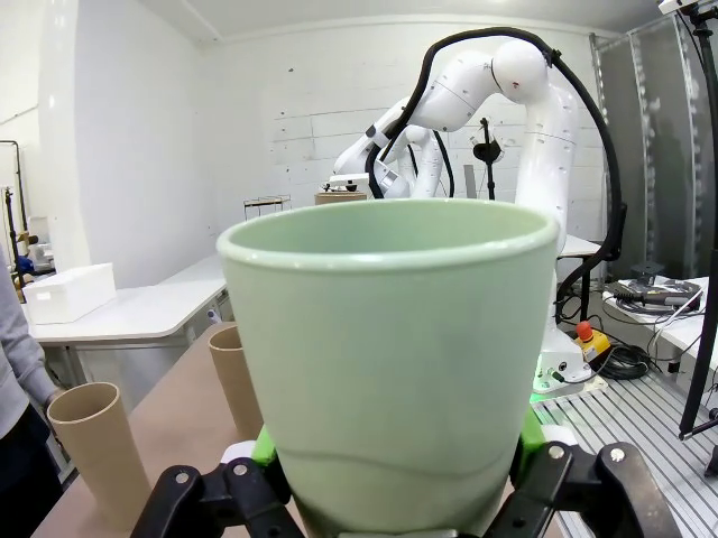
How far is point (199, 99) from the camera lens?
3.15 meters

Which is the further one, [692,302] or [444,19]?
[444,19]

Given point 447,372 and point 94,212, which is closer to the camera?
point 447,372

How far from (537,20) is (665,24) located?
1312 millimetres

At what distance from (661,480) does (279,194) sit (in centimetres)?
347.6

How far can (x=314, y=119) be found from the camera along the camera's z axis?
3.39 m

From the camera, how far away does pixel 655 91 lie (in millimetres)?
2507

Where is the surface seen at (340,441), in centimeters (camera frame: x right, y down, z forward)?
(-0.4, 3.4, 8.0)

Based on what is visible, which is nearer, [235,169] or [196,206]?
[196,206]

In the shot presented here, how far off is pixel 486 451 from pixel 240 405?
1.475 feet

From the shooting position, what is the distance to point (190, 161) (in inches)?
118.63

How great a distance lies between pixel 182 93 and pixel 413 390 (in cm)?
342.9

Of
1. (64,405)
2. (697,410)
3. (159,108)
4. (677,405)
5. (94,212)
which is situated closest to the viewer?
(64,405)

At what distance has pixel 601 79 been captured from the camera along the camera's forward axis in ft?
10.57

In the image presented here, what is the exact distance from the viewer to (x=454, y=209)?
4.81 inches

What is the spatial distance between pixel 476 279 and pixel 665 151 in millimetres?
3670

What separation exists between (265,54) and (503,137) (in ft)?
7.50

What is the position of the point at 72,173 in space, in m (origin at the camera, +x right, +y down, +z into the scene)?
(-1.404, -0.509, 1.584)

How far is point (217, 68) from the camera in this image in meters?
3.19

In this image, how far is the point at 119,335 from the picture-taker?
3.408 ft

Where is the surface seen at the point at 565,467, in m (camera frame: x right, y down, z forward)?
(0.053, 0.049, 0.088)

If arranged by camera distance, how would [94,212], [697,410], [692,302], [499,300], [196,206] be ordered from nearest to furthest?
[499,300]
[697,410]
[692,302]
[94,212]
[196,206]

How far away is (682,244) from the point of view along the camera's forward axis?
99.34 inches
